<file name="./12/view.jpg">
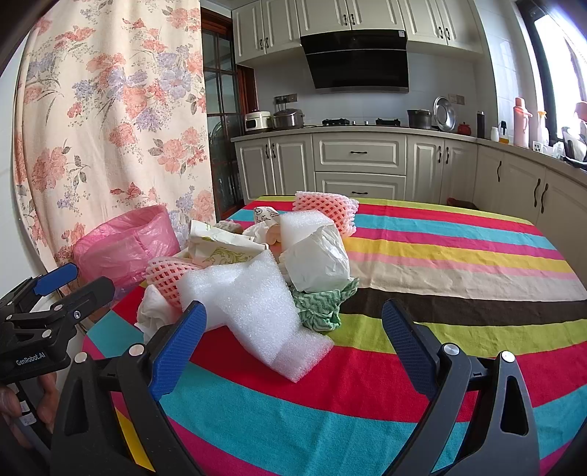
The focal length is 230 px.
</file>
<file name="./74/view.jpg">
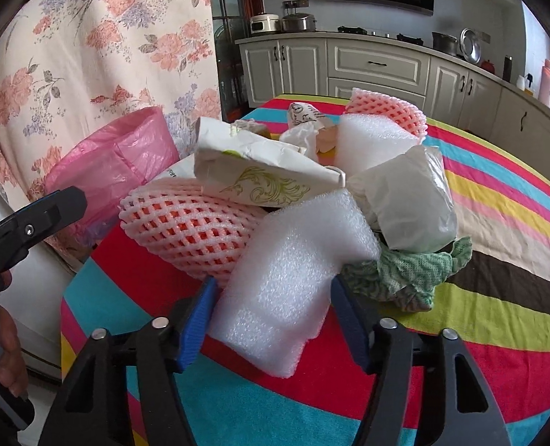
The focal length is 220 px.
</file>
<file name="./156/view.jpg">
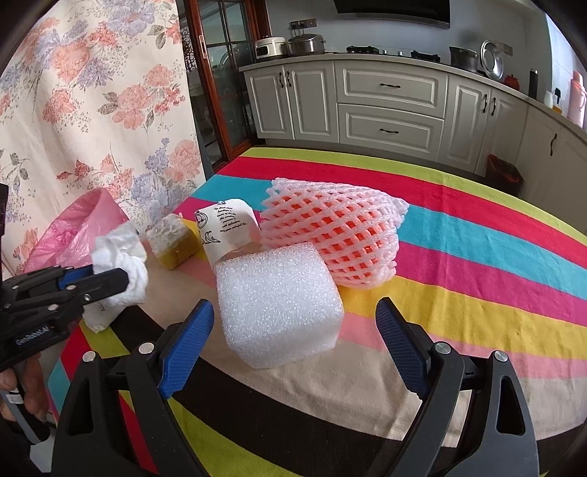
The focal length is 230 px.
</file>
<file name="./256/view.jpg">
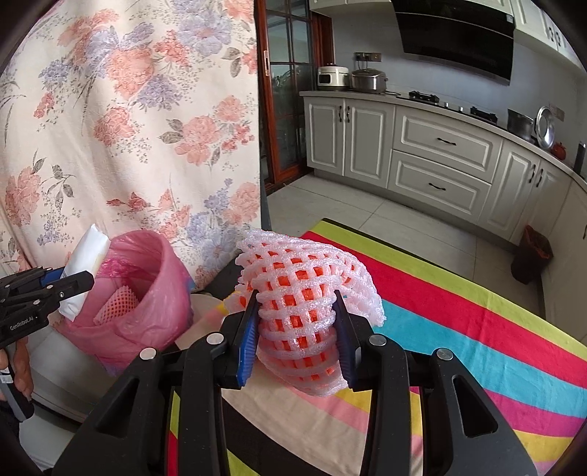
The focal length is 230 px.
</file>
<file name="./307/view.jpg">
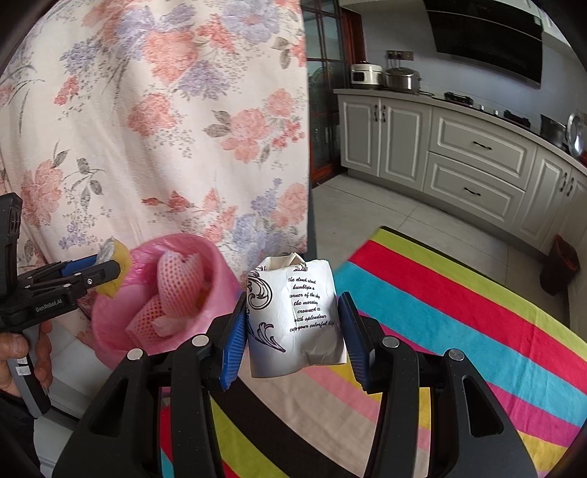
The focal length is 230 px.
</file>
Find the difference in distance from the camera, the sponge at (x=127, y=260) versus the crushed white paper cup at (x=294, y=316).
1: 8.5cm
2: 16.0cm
1
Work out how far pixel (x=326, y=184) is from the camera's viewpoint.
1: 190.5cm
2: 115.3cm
1
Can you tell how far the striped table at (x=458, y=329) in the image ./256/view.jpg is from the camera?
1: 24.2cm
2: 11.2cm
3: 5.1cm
1
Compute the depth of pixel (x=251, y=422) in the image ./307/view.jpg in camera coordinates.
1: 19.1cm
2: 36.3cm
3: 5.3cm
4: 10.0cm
1
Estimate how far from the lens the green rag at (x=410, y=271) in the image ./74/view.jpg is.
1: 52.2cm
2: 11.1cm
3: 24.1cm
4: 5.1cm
2
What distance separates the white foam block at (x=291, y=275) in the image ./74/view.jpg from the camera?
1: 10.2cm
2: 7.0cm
1
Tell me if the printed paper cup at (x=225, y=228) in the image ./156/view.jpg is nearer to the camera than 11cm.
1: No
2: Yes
1
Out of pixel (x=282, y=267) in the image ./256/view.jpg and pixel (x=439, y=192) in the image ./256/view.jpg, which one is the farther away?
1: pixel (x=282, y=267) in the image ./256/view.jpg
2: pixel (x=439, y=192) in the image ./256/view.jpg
2
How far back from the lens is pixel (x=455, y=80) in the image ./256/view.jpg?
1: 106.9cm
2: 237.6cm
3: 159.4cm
1
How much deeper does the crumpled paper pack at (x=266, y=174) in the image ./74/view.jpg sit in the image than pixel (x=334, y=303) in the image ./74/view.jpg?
2.2cm
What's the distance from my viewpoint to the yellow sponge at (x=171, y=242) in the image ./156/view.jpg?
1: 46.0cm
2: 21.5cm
2
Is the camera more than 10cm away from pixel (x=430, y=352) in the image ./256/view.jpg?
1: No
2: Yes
2
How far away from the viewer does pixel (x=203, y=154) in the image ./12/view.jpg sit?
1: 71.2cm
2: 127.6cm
1
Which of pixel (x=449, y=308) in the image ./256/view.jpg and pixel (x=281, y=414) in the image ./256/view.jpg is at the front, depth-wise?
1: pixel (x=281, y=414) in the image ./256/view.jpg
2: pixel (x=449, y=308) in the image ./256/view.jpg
1
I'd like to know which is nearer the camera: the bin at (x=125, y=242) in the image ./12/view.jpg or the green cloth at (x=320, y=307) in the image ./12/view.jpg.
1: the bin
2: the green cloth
2
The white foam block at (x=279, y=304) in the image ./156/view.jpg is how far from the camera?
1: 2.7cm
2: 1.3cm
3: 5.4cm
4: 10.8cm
4
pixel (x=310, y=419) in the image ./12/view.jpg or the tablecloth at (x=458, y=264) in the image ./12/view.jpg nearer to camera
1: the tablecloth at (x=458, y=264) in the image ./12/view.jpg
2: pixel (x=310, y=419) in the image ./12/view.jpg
2
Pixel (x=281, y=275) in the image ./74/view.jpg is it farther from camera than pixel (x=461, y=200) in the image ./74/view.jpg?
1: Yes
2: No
2
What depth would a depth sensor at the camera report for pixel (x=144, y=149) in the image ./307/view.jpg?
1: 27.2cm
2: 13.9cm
1
